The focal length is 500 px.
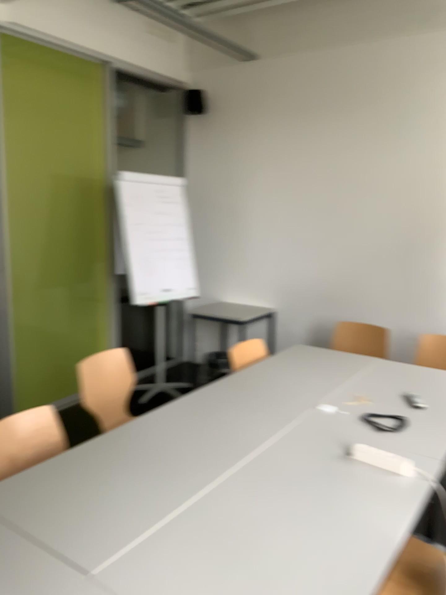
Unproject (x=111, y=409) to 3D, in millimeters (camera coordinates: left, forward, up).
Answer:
(621, 2811, -663)

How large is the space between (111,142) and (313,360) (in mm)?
2616

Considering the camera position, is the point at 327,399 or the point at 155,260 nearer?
the point at 327,399

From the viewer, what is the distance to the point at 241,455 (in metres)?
1.88

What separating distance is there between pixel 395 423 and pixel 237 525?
1.04 meters

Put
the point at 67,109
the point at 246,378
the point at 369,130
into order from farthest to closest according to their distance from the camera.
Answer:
1. the point at 369,130
2. the point at 67,109
3. the point at 246,378

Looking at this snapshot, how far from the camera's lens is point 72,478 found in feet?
5.56

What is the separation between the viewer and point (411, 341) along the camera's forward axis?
418cm

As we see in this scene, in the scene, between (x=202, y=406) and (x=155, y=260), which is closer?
(x=202, y=406)

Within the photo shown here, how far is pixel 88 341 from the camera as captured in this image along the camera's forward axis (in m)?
4.36

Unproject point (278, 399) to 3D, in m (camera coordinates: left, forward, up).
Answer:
(-0.28, 2.45, -0.53)

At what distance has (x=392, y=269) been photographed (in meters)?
4.23

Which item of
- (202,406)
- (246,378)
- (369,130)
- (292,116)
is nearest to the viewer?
(202,406)

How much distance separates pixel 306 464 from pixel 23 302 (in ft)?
8.85

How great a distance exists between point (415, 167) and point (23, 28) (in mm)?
3101

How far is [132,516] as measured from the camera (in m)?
1.49

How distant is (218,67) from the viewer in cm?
494

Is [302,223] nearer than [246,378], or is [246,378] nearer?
[246,378]

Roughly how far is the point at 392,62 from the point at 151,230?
2370 mm

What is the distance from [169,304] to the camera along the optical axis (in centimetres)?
425

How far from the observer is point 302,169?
15.1 feet

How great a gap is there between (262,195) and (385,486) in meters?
3.54

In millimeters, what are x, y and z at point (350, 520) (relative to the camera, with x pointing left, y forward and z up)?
(-384, 1495, -686)
